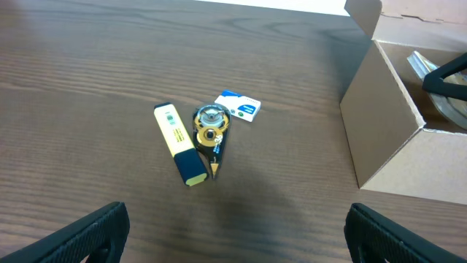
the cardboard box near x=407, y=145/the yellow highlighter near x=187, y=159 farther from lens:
yellow highlighter
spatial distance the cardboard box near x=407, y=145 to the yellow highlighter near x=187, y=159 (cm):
20
